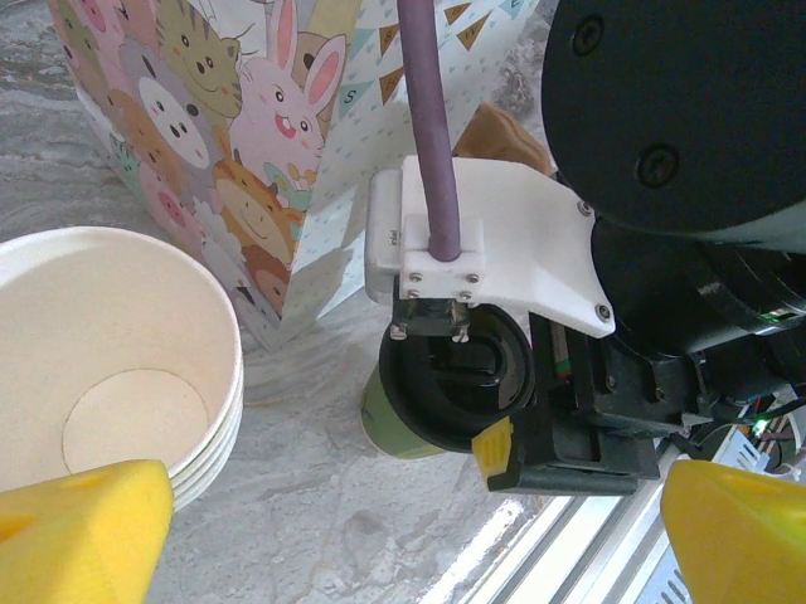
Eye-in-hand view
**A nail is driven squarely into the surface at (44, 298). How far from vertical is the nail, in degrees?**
84 deg

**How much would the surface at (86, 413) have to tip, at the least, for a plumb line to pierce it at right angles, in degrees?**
3 deg

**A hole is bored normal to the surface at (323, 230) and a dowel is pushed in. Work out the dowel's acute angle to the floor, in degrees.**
1 deg

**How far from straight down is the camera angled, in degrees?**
33 deg

